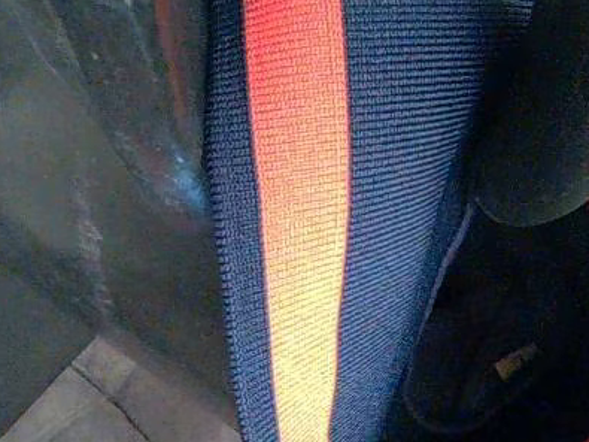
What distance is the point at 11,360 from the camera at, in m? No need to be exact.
0.39
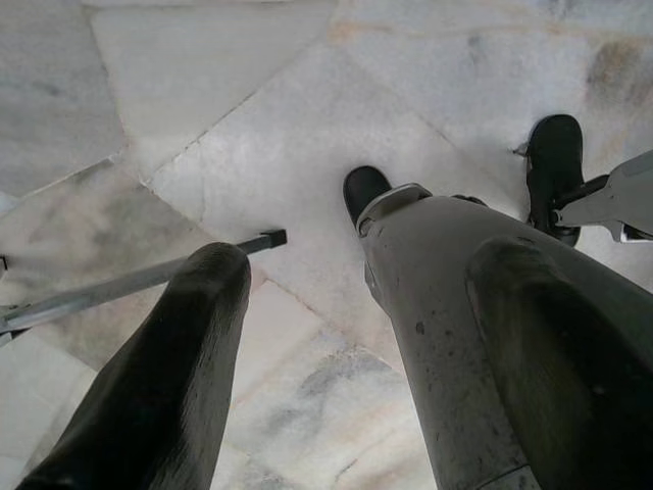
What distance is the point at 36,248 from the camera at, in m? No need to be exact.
0.59
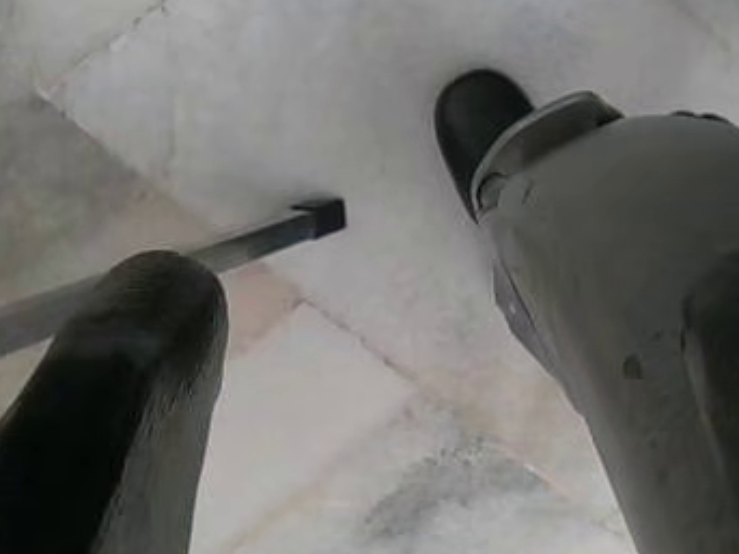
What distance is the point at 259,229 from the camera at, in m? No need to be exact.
0.53
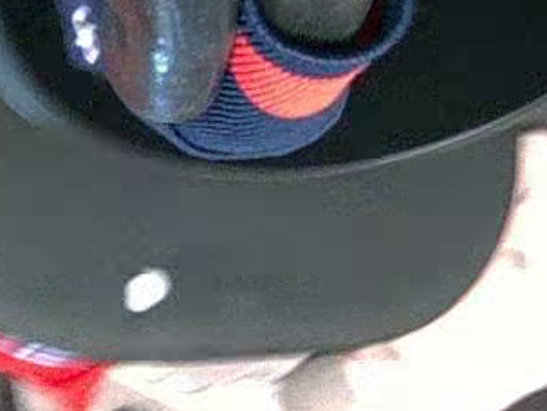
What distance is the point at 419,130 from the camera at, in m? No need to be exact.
0.39
